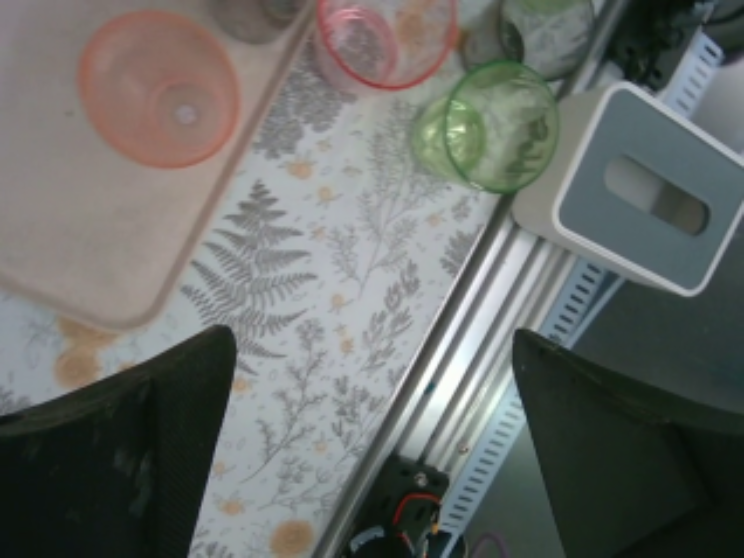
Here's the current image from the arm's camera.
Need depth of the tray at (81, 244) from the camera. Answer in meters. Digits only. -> 0.325
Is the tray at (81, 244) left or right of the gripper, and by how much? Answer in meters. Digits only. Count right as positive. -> -0.209
